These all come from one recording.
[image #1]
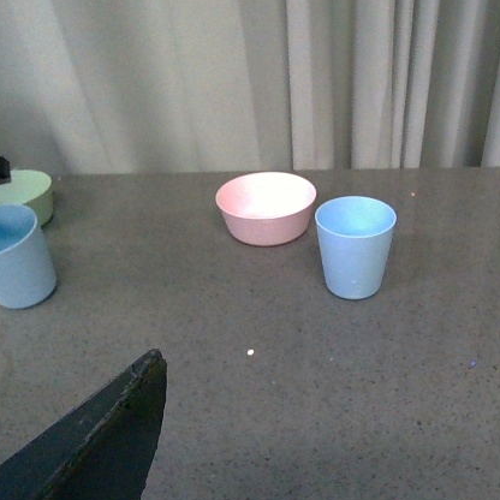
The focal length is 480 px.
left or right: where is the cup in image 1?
right

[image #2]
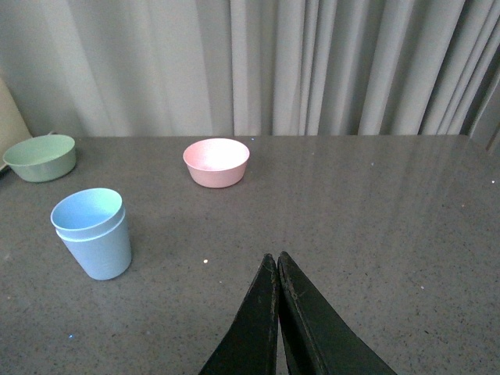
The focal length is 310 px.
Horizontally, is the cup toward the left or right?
left

